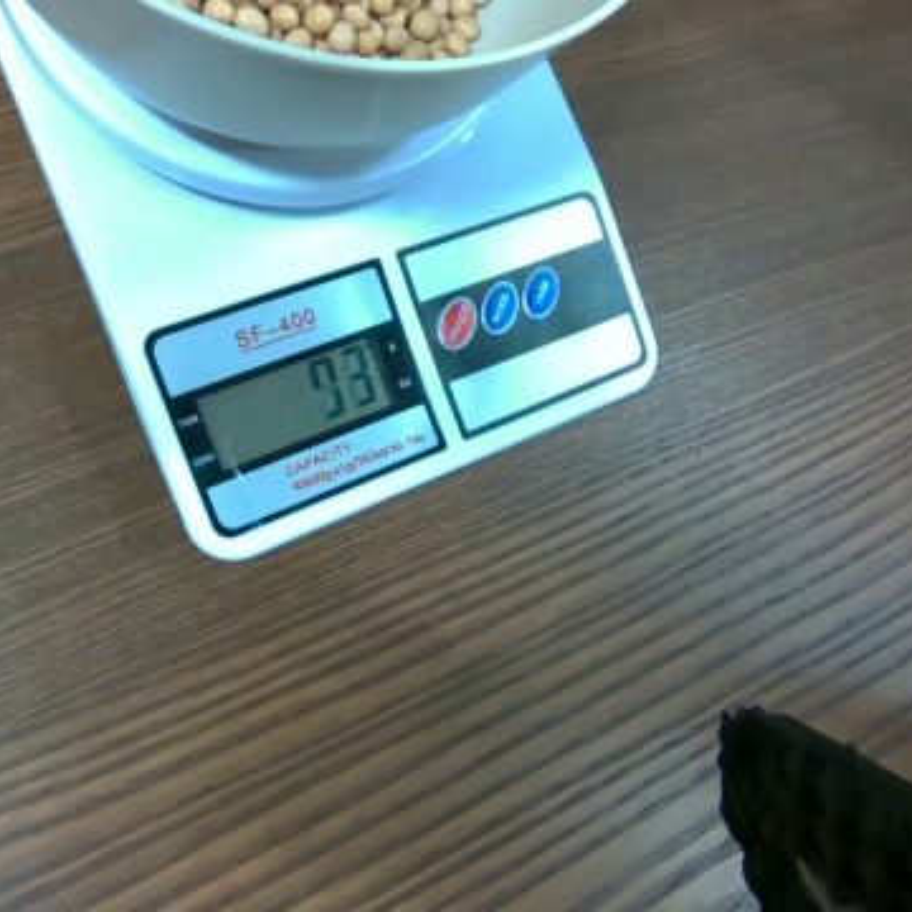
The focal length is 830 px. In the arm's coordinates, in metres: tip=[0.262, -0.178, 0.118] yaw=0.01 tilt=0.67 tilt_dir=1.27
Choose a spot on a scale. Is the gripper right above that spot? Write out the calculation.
Scale: at (120, 231)
Going straight down, the gripper lands at: (242, 668)
Error right in the image ≈ -0.037 m
Error up in the image ≈ 0.108 m
Image right, in the arm's axes = (cos(yaw), sin(yaw)) = (cos(0.01), sin(0.01)) = (1.000, 0.010)
Image up, in the arm's axes = (-sin(yaw), cos(yaw)) = (-0.010, 1.000)
Move = error right · image right + error up · image up = -0.037 · (1.000, 0.010) + 0.108 · (-0.010, 1.000) = (-0.038, 0.108) m
New position = tip + move = (0.262, -0.178) + (-0.038, 0.108) = (0.224, -0.070) m
Length of the move = √((-0.038)² + 0.108²) = 0.114 m
Lined up (within 0.02 m)? 0.114 ≥ 0.02, so no
